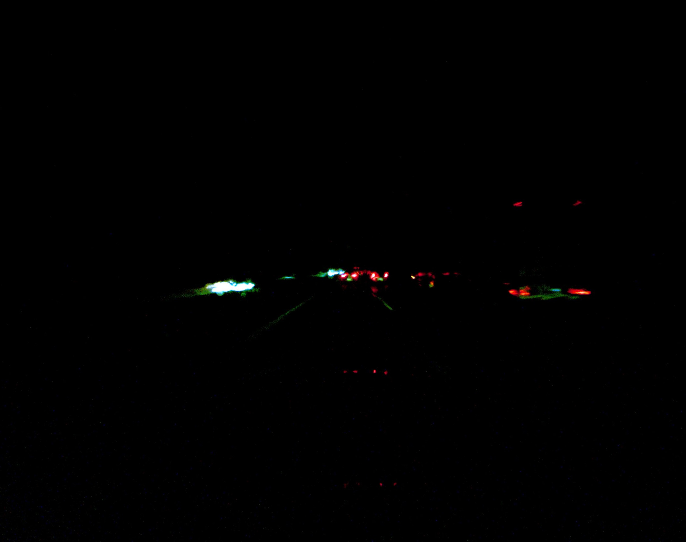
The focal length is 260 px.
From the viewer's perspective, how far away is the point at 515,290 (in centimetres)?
949

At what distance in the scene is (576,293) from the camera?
28.7 feet

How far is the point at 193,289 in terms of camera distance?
8748 millimetres

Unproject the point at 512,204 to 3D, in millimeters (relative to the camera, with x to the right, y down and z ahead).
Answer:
(6261, -2436, 9743)

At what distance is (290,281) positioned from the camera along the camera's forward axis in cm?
1800

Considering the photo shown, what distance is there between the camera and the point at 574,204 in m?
8.76

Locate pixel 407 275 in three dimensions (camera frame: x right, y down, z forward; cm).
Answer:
(1277, 133, 5445)

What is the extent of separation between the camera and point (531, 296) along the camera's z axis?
28.7 feet

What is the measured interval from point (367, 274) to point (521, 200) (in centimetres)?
4523

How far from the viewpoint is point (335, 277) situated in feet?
97.9

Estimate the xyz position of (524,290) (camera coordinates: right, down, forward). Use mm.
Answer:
(6688, 791, 9713)

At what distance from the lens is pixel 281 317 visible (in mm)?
8692

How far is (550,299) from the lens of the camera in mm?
8670

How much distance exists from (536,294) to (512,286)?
93 cm
